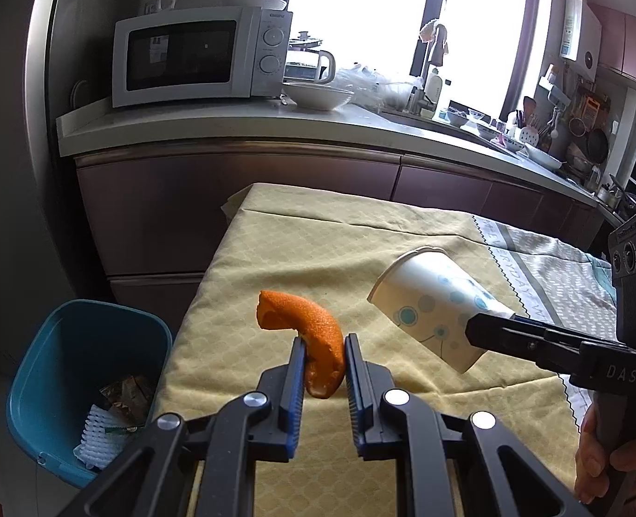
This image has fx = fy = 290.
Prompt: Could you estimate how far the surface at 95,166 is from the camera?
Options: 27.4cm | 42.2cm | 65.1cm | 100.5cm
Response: 42.2cm

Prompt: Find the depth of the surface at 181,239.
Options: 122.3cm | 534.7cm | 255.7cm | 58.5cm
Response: 58.5cm

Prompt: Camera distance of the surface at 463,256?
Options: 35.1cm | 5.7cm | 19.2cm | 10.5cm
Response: 35.1cm

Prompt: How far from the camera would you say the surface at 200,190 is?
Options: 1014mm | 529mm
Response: 529mm

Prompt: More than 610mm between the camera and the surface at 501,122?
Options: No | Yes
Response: Yes

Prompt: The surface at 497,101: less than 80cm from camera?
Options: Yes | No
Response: No

